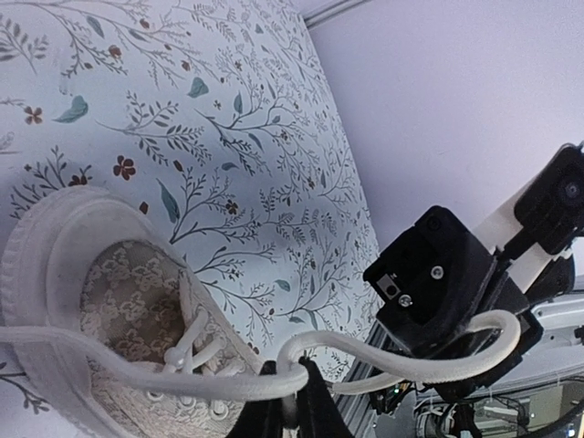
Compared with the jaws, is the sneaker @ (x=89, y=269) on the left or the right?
Going by the photo, left.

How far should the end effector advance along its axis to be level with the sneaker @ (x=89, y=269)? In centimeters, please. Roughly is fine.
About 2 centimeters along the axis.

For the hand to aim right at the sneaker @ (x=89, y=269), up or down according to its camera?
Should be up.

